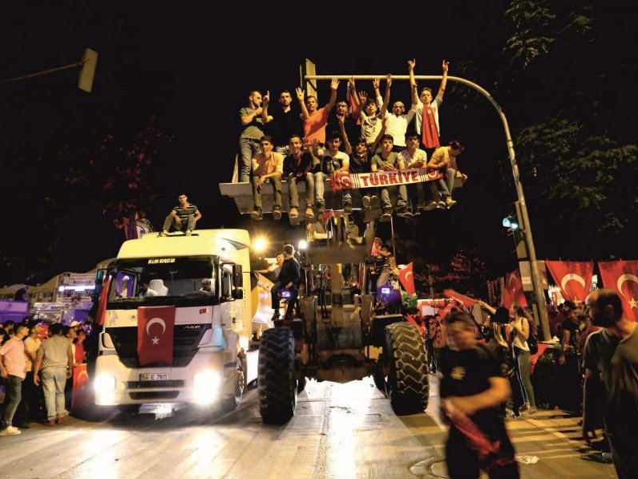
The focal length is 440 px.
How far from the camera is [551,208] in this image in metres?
14.7

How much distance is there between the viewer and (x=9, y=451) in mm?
6933

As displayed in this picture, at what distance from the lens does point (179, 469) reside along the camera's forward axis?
18.6 feet

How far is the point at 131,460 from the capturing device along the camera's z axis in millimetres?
6170

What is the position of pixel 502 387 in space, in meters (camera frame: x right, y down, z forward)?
(1.45, 1.16, 3.52)

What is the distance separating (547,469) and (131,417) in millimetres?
8163

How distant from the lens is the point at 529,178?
50.3ft

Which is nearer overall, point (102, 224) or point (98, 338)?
point (98, 338)

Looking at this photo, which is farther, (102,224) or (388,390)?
(102,224)

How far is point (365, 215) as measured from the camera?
9.44 metres

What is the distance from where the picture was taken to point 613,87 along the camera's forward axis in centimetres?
1404

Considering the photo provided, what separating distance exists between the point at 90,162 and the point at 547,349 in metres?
14.3

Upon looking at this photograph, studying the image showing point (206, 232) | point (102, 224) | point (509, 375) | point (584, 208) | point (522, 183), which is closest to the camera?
point (509, 375)

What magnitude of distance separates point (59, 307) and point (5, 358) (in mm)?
20221

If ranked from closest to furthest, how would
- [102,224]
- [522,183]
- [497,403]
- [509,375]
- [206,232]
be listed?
[497,403]
[509,375]
[206,232]
[522,183]
[102,224]

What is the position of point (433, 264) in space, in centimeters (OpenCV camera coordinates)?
(1100, 240, 4283)

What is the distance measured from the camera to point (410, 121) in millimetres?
11135

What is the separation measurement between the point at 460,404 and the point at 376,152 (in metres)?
7.43

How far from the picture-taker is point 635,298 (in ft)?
35.7

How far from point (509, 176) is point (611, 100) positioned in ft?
12.4

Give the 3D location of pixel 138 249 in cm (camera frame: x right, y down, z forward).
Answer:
(-405, 22, 982)

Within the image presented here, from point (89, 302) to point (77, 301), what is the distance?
173 cm

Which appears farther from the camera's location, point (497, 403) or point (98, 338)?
point (98, 338)
